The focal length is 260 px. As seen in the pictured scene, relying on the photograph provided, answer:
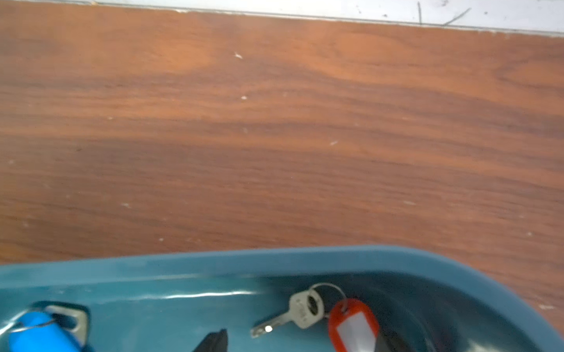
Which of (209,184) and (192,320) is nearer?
(192,320)

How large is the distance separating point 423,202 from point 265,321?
0.096 m

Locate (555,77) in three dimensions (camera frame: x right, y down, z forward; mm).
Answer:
(148, -49, 143)

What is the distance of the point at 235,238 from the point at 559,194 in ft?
0.537

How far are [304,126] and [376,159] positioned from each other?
43 mm

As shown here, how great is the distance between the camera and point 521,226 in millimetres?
125

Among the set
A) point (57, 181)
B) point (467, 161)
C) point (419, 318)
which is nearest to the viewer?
point (419, 318)

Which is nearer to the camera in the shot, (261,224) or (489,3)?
(261,224)

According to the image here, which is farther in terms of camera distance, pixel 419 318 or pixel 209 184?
pixel 209 184

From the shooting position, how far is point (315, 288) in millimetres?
122

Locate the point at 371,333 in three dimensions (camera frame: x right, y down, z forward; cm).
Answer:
(3.9, 6.4, 10.8)

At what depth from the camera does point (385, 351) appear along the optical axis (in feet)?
0.264

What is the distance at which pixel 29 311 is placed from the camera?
0.130m

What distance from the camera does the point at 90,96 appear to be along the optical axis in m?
0.169

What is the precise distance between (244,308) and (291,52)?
0.450ft

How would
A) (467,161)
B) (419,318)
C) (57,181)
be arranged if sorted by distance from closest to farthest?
1. (419,318)
2. (467,161)
3. (57,181)

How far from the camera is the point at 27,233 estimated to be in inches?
5.89

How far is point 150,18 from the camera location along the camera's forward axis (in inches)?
7.04

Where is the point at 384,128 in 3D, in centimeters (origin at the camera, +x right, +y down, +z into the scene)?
(5.6, -2.4, 14.5)

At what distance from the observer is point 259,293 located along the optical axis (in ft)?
0.408

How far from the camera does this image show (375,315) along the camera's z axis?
0.117 m

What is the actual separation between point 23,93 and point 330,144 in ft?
0.640

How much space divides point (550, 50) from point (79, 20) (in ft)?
0.938
